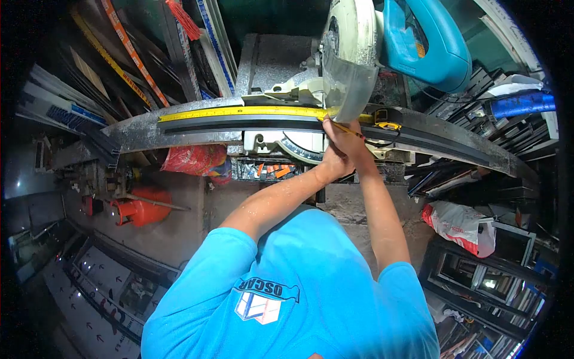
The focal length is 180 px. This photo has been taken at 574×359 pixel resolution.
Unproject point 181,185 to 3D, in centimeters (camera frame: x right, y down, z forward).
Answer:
(-84.2, -4.0, 129.8)

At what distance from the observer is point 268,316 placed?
6.67 inches

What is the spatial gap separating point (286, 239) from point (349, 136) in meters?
0.247

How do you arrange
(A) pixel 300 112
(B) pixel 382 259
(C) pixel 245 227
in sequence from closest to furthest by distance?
(C) pixel 245 227
(B) pixel 382 259
(A) pixel 300 112

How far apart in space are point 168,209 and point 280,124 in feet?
4.006

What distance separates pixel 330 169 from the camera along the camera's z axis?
431 millimetres

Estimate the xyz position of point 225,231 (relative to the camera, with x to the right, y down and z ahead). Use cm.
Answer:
(-9.4, 6.2, 26.8)

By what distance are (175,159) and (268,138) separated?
0.601 m

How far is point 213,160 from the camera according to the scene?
3.268 feet

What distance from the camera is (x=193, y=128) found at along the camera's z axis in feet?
1.647

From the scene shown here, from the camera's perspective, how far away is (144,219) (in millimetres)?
1051

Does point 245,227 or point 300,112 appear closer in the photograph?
point 245,227

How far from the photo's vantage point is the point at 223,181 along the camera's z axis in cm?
141.0

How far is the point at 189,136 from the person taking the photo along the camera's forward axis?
51.7 cm

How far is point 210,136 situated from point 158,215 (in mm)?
1033

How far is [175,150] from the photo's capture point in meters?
0.776

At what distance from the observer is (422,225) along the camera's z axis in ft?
4.322

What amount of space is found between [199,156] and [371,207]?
87.2 centimetres

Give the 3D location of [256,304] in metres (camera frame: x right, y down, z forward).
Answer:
(-0.035, 0.130, 0.179)

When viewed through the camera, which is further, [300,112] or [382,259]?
[300,112]

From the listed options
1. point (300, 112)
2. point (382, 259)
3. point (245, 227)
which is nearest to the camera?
point (245, 227)

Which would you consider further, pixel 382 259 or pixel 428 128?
pixel 428 128

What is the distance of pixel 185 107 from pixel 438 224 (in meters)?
1.800
